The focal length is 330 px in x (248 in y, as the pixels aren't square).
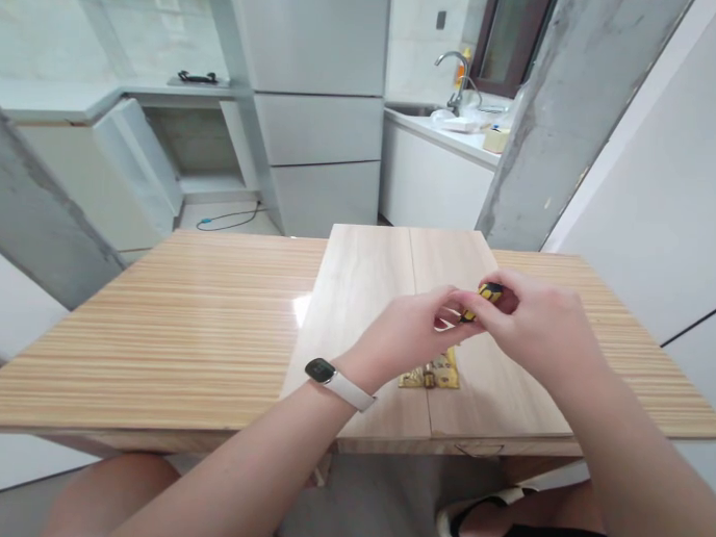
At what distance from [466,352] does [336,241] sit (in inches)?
15.11

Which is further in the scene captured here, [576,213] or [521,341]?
[576,213]

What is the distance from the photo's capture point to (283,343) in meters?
0.463

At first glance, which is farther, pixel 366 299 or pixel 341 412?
pixel 366 299

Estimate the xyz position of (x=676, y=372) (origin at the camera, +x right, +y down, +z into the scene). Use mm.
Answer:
(448, 194, 381)

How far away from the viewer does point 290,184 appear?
64.88 inches

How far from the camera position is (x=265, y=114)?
53.52 inches

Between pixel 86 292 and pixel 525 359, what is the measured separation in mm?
664

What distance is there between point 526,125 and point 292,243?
631mm

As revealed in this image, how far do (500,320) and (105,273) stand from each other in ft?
2.379

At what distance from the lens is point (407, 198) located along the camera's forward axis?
72.76 inches

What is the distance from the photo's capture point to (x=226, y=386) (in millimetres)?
409

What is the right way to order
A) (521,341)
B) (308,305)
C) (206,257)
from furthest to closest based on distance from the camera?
(206,257)
(308,305)
(521,341)

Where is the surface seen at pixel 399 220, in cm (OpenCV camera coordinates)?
(26.6, -38.1, 198.4)

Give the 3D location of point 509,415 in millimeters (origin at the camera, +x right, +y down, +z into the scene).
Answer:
(173, 224, 336)

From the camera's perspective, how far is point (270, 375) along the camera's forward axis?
421mm

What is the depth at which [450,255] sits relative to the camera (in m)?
0.623

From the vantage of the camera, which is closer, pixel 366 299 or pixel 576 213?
pixel 366 299

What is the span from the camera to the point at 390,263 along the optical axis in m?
0.601

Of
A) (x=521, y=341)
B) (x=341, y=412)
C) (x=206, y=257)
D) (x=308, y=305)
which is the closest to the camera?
(x=521, y=341)

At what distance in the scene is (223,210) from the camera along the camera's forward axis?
227.9cm

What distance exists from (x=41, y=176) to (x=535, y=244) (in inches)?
38.34

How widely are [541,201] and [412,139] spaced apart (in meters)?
1.043
